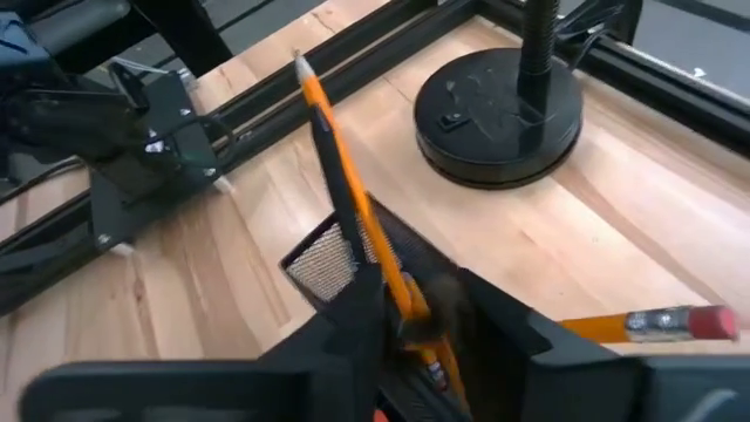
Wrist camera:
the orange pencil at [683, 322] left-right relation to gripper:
Right.
